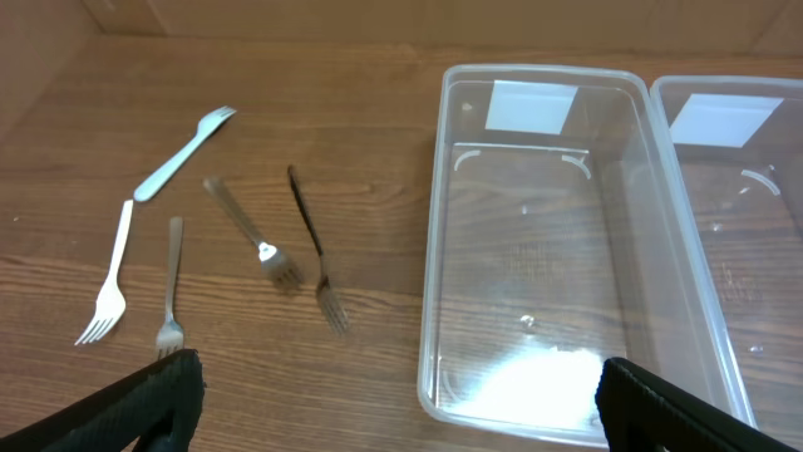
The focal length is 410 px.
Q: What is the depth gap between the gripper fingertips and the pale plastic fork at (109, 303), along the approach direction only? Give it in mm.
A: About 237 mm.
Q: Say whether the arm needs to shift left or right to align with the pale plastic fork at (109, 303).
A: Left.
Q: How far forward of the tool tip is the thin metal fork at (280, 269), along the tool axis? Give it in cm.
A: About 26.0 cm.
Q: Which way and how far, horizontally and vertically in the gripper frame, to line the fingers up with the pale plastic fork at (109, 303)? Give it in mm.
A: Left: 274 mm and down: 158 mm.
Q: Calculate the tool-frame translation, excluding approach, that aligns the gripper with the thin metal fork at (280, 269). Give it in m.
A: Left: 0.116 m and down: 0.134 m.
